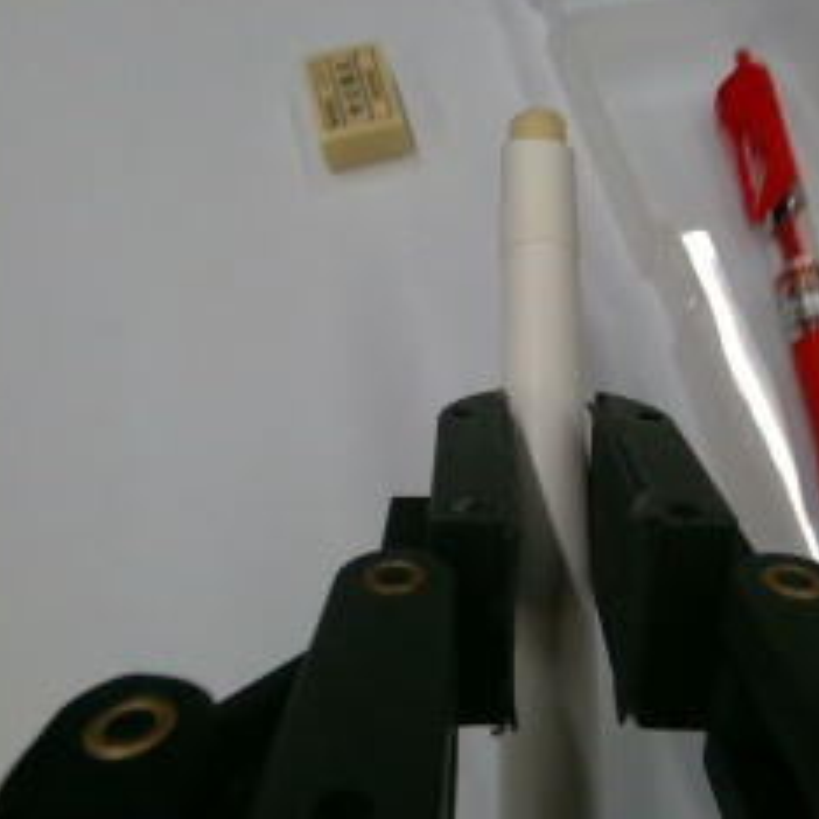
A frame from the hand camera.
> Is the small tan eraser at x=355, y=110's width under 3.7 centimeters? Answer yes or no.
Yes.
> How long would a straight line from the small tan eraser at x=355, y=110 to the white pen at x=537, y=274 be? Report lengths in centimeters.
Somewhere around 12.5 centimeters.
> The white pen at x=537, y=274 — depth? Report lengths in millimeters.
About 97 millimeters from the camera.
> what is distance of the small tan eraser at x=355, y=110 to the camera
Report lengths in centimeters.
About 19.9 centimeters from the camera.
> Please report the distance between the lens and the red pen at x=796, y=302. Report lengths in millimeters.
Close to 171 millimeters.
